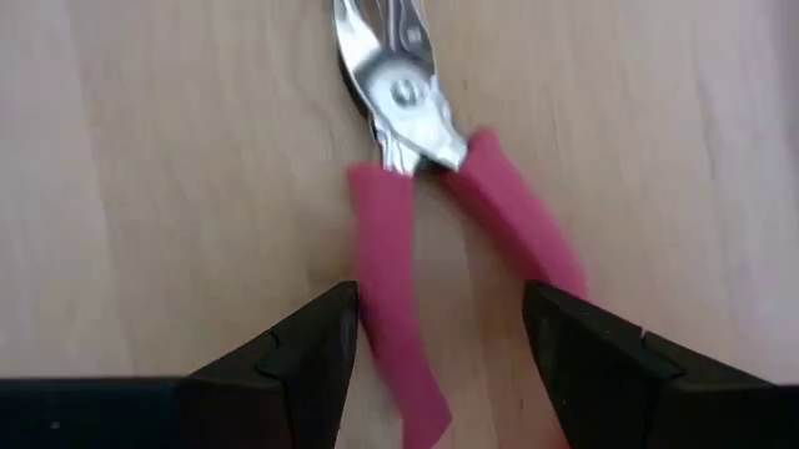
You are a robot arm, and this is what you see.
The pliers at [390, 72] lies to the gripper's left.
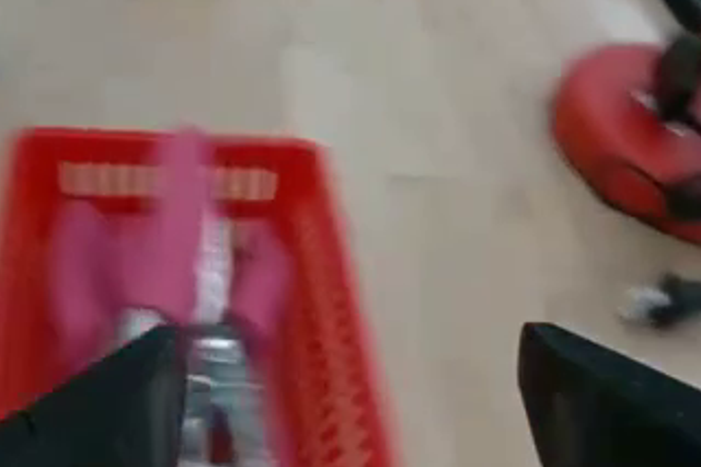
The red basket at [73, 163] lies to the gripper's left.
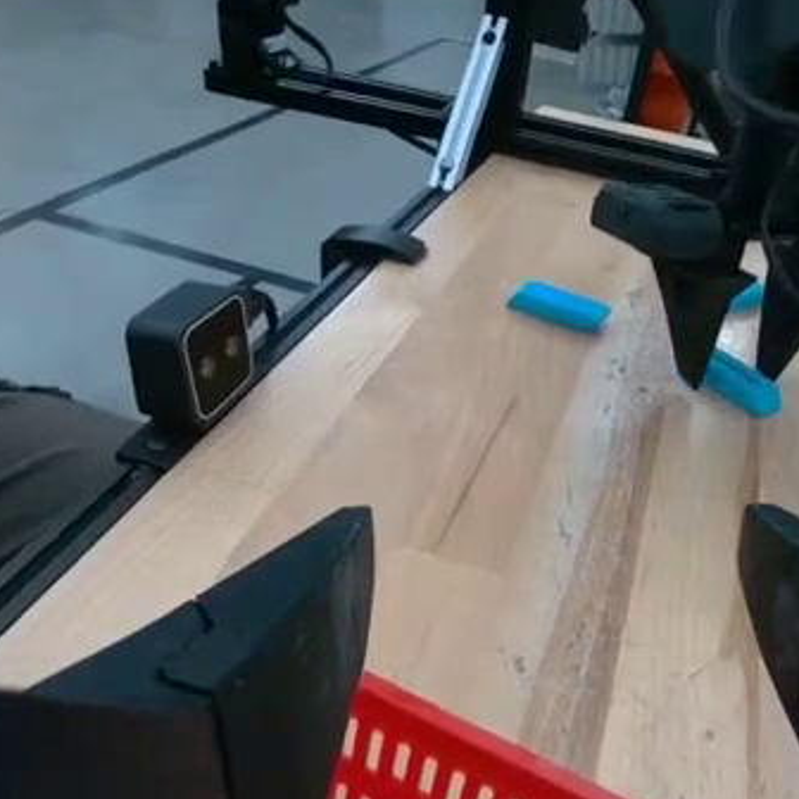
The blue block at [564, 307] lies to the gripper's right.
